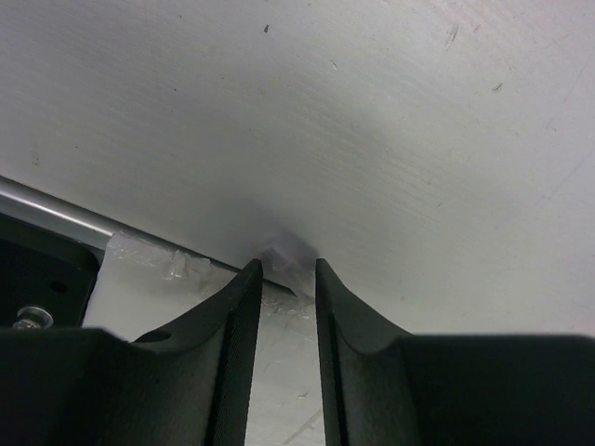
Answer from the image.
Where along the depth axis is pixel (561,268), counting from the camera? It's roughly 15.7cm from the lens.
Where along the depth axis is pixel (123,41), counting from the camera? It's roughly 10.5cm from the lens.
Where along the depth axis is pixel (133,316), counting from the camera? It's roughly 15.1cm from the lens.
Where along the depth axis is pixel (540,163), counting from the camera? It's roughly 13.1cm from the lens.
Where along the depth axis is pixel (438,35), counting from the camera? It's roughly 10.8cm from the lens.
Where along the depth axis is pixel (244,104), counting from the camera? It's roughly 11.6cm from the lens.
